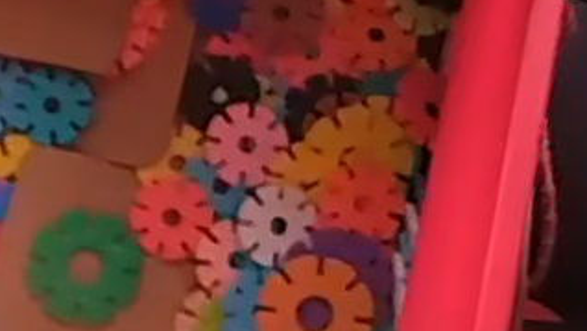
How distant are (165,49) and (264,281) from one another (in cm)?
10.2

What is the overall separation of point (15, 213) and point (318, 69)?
0.130 m

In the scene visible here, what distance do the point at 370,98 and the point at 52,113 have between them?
125 millimetres

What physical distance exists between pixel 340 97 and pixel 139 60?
0.271ft

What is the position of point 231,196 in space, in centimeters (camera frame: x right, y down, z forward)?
(-2.4, 1.2, 44.5)

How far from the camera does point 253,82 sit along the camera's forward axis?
1.484 ft

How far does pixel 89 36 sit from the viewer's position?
45.6 cm

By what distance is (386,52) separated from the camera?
17.45 inches

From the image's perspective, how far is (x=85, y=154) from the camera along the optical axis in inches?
17.69

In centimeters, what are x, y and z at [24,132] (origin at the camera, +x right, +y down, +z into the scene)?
(-10.6, -1.3, 45.0)

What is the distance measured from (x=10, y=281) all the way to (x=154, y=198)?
0.208 feet

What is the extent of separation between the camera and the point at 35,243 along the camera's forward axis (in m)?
0.441

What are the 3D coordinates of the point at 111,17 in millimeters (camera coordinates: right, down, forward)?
(-73, -59, 457)

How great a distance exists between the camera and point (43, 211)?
444 mm

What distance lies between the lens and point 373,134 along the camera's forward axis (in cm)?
44.0

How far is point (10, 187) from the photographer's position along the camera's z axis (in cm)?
44.8

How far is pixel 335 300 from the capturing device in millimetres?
432
